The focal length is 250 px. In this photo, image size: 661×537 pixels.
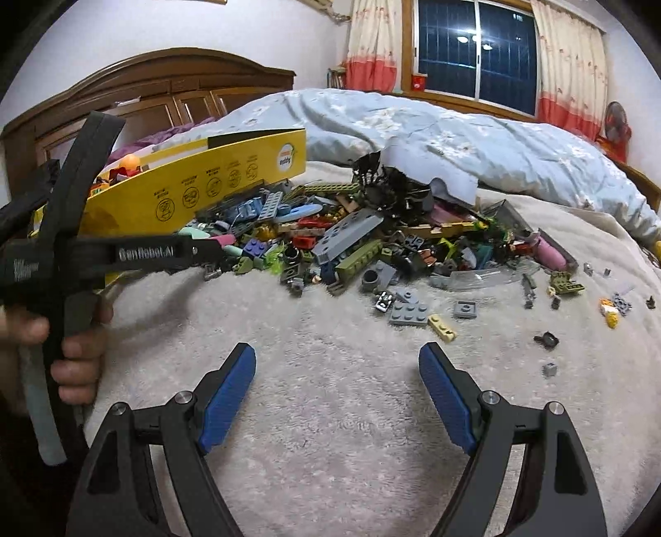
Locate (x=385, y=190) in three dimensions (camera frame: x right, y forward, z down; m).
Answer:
(0.043, 0.212, -0.076)

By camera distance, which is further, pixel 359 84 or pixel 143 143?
pixel 359 84

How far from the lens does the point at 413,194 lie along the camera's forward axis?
0.206m

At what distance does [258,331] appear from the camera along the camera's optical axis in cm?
14.7

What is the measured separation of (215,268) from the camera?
19.4 centimetres

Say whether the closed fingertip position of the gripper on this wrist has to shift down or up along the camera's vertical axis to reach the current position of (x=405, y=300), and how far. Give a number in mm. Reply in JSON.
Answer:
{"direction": "up", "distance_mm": 21}

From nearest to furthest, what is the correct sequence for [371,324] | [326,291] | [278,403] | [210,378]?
[210,378] → [278,403] → [371,324] → [326,291]

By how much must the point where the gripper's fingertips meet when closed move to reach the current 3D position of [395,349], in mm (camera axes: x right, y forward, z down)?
(32, 7, 4)

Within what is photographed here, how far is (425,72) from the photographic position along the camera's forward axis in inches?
75.38

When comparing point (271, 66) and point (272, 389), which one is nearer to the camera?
point (272, 389)

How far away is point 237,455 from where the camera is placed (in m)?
0.086

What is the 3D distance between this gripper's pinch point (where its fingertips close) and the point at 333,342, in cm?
1.2

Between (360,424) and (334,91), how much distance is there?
102.0cm

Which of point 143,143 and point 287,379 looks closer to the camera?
point 287,379

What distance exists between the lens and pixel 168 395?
106 mm

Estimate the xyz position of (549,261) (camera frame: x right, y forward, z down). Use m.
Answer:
(0.233, 0.203, -0.016)

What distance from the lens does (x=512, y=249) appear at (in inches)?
7.63

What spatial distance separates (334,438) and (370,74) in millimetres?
2681

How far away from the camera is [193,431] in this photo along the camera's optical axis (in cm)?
5.9

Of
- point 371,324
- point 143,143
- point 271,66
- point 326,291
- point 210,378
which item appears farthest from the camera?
point 271,66

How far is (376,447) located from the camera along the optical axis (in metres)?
0.092

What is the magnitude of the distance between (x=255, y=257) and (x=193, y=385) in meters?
0.113

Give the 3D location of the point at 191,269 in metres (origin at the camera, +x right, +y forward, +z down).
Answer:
(-0.128, 0.198, -0.006)

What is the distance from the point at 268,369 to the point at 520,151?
0.663 meters

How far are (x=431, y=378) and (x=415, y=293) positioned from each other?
85 millimetres

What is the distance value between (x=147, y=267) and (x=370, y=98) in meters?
0.838

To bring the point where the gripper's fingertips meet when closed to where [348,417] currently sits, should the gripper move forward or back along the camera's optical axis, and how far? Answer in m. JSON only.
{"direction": "back", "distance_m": 0.025}
